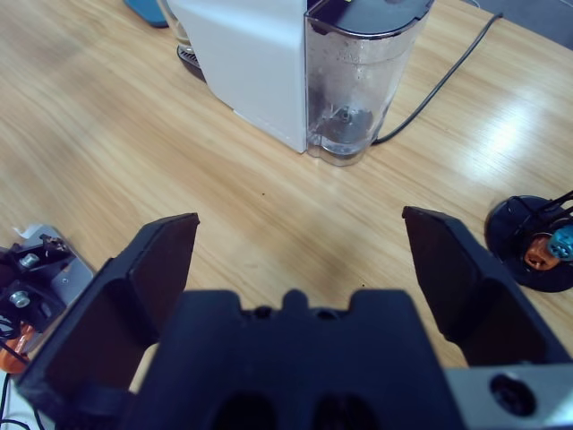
<question>Give me the direct distance from pixel <41, 185> to pixel <539, 296>.
(A) 34.3 centimetres
(B) 61.8 centimetres</question>
<answer>(B) 61.8 centimetres</answer>
<question>How far would I have to move to get from pixel <141, 210> to pixel <424, 242> in a straight line?
(A) 51.0 centimetres
(B) 77.9 centimetres
(C) 33.4 centimetres</question>
<answer>(C) 33.4 centimetres</answer>
<question>How much distance separates the camera from pixel <539, 296>?
(A) 54.1 centimetres
(B) 13.9 centimetres
(C) 27.4 centimetres</question>
<answer>(C) 27.4 centimetres</answer>
<question>dist pixel <101, 328> to pixel <463, 60>?
(A) 78.3 centimetres
(B) 117.0 centimetres
(C) 52.3 centimetres
(D) 35.0 centimetres</question>
<answer>(C) 52.3 centimetres</answer>
<question>Compute the depth of pixel <41, 185> in camera coordinates.
(A) 16.1 centimetres
(B) 35.2 centimetres</question>
<answer>(B) 35.2 centimetres</answer>
<question>What's the z-distance of pixel <463, 60> from the camera?
(A) 78.6 centimetres
(B) 39.3 centimetres
(C) 19.6 centimetres</question>
<answer>(B) 39.3 centimetres</answer>
<question>What's the extra depth of pixel <424, 242> beyond pixel <101, 328>?
(A) 3.6 centimetres
(B) 1.6 centimetres
(C) 2.4 centimetres
(D) 1.1 centimetres</question>
<answer>(A) 3.6 centimetres</answer>
